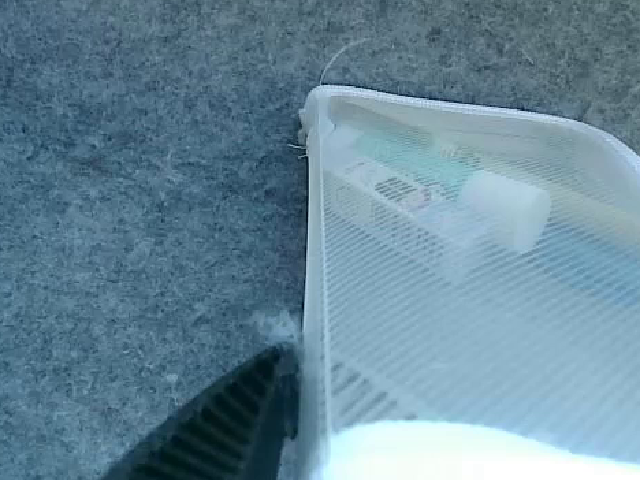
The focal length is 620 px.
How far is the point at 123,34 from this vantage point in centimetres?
26.9

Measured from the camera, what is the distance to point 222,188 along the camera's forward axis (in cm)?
26.1

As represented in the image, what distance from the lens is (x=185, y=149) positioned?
0.263 meters

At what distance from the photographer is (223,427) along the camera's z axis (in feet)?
0.343

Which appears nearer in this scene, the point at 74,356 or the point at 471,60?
the point at 74,356

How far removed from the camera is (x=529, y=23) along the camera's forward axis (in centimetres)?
27.6

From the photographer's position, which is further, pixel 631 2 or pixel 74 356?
pixel 631 2

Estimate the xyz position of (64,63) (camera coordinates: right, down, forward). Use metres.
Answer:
(-0.107, -0.074, 0.267)

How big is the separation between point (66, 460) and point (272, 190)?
5.32 inches

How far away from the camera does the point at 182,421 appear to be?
0.345ft

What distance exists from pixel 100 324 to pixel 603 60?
0.795ft

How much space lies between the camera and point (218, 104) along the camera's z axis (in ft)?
0.873

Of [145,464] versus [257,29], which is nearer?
[145,464]

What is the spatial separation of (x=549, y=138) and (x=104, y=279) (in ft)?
0.635

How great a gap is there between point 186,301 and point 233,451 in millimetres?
159

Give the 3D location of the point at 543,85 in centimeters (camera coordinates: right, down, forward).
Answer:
(9.7, -6.7, 27.2)

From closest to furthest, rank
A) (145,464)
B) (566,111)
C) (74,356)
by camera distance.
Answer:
(145,464) → (74,356) → (566,111)

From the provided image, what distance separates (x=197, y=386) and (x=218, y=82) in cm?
12.7

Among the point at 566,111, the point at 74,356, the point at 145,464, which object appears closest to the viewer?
the point at 145,464

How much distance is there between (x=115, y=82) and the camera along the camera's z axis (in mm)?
266

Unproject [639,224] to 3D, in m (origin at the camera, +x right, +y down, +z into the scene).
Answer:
(0.129, -0.006, 0.248)

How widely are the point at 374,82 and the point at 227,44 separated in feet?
0.213

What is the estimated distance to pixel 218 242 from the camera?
0.257 m
